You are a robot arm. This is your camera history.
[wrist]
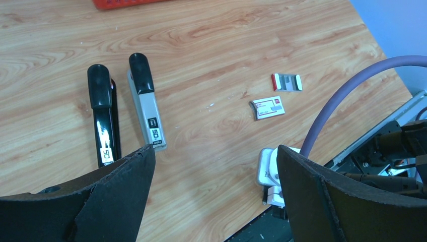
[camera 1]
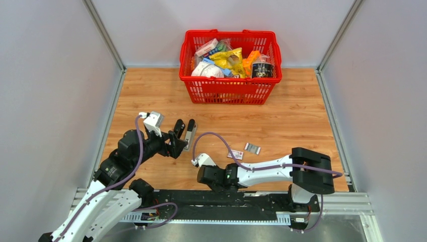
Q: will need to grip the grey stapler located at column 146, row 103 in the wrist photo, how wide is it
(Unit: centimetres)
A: 3.4 centimetres.
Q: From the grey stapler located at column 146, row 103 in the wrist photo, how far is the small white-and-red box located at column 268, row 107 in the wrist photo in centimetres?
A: 23.3 centimetres.
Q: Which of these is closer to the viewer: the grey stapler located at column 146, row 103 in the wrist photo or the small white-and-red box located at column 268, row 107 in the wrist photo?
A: The grey stapler.
